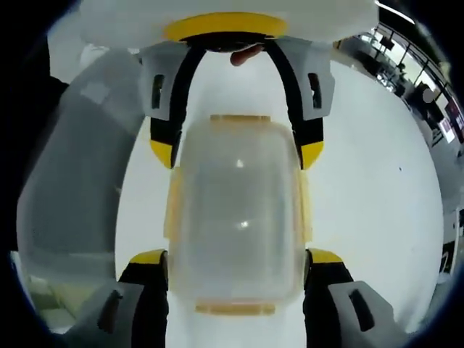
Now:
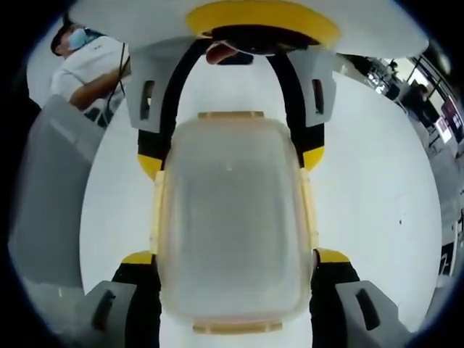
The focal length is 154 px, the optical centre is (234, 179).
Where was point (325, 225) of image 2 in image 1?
[344, 146]
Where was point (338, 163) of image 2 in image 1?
[347, 115]
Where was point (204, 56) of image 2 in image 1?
hidden
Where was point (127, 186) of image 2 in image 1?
[197, 111]
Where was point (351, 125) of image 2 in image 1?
[354, 98]
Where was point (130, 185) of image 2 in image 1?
[200, 110]
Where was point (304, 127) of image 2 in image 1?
on the gripper
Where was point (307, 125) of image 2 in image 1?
on the gripper
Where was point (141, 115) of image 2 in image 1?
on the gripper
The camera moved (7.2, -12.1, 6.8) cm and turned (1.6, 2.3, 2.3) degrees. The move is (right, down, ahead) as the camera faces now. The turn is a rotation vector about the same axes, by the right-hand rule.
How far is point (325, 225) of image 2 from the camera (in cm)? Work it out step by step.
Match in image 1: (344, 146)
Lens distortion: too large to triangulate
Depth ≈ 16.9 cm
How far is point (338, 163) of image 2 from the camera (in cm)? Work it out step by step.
Match in image 1: (347, 115)
Lens distortion: too large to triangulate
Depth ≈ 20.5 cm
